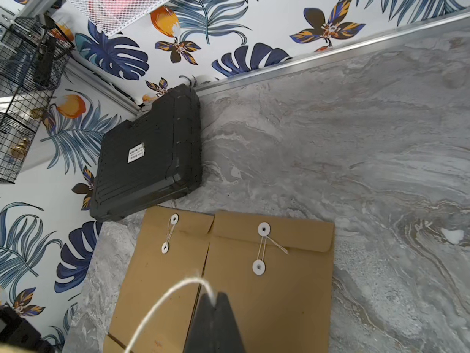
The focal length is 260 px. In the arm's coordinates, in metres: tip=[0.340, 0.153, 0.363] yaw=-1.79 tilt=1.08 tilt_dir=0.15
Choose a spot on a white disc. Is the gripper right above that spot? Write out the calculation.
White disc: pixel (258, 265)
Spot straight below the gripper: (359, 315)
Error right in the image ≈ -0.147 m
Error up in the image ≈ 0.073 m
Image right, in the arm's axes = (cos(yaw), sin(yaw)) = (cos(-1.79), sin(-1.79)) = (-0.217, -0.976)
Image up, in the arm's axes = (-sin(yaw), cos(yaw)) = (0.976, -0.217)
Move = error right × image right + error up × image up = -0.147 × (-0.217, -0.976) + 0.073 × (0.976, -0.217) = (0.103, 0.128) m
Goal = tip + move = (0.340, 0.153) + (0.103, 0.128) = (0.443, 0.281) m
Distance to move = √(0.103² + 0.128²) = 0.164 m
Lined up (within 0.02 m)? 0.164 ≥ 0.02, so no
